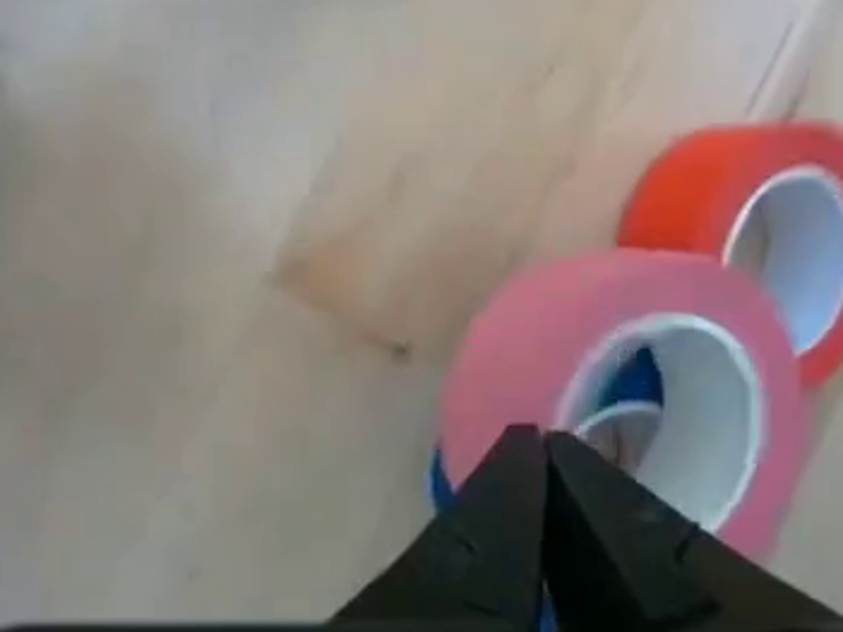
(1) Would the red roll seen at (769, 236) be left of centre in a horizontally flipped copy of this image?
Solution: yes
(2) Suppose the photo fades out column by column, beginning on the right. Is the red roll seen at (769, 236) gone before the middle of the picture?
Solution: yes
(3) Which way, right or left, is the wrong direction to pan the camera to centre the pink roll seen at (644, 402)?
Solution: left
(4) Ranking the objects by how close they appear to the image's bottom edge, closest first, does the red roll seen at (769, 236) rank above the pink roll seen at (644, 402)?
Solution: no
